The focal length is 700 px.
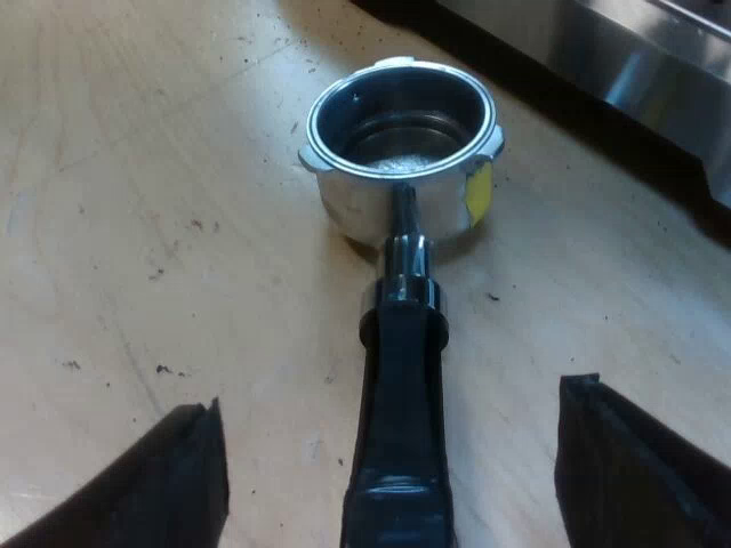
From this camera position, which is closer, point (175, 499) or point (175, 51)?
point (175, 499)

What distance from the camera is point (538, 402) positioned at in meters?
0.205

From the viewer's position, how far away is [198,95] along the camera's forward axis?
28.4 cm

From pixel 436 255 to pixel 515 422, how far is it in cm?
6.4

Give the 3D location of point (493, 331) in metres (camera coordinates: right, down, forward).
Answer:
(0.037, 0.014, 0.220)

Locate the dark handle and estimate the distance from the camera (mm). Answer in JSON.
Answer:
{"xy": [400, 445], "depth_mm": 166}

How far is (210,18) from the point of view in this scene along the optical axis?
31.4cm

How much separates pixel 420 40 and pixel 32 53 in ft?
0.544

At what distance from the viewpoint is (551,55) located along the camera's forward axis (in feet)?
0.828

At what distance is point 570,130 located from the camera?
0.273 meters

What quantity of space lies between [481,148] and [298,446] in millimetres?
101

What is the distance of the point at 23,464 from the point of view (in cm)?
19.4

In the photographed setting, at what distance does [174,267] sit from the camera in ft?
0.766

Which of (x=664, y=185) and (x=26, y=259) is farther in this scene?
(x=664, y=185)

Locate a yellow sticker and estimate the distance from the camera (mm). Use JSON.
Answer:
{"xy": [480, 194], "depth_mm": 218}

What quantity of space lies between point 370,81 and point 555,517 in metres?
0.146

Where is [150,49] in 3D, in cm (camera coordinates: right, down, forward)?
(-9.7, -10.2, 30.1)

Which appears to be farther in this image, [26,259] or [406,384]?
[26,259]

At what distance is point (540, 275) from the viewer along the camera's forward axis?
0.763 ft
